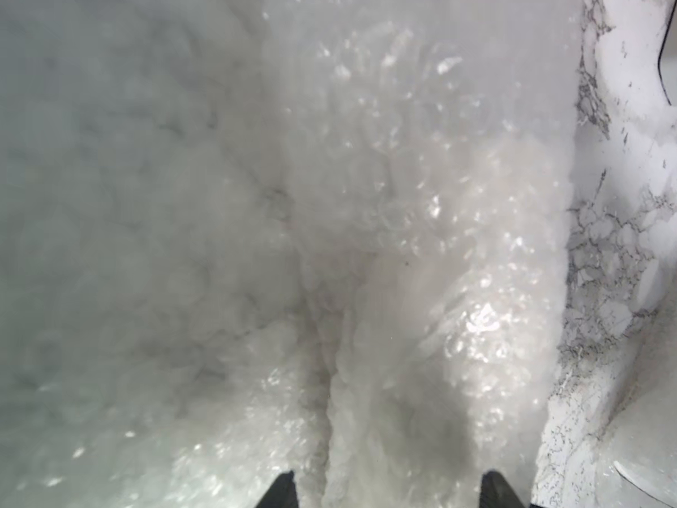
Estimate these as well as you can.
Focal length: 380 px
Need the camera-distance difference: pixel (x=653, y=105) minus pixel (x=124, y=293). Report lengths in mm. Number only.

153

Where along the depth axis is pixel (x=560, y=417), counting from the camera, in mm? Number only.

252

What's the depth to pixel (x=76, y=58), in mm? Number only.

88

Can you tell how far pixel (x=171, y=20) is from the camera, in mm? Number only.

95

How far off is pixel (x=198, y=477) from pixel (x=171, y=20), in mm? Number only.

115

Out of pixel (x=198, y=477) and pixel (x=87, y=63), which is closer in?

pixel (x=87, y=63)

